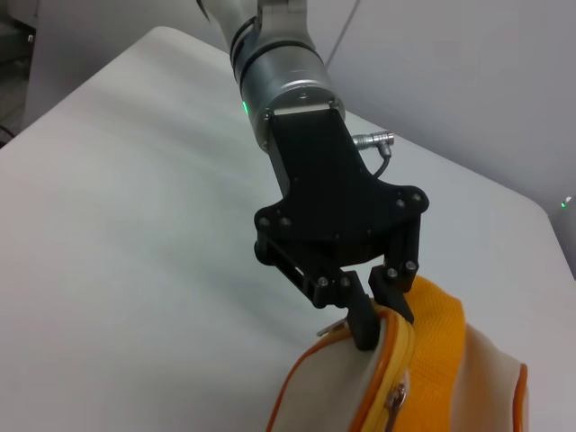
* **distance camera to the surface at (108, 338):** 0.342 meters
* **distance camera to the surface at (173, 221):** 0.446 meters
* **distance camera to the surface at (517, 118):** 0.794 meters
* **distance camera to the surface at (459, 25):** 0.745 meters
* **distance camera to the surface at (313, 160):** 0.293 meters
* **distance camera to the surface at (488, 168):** 0.844 meters
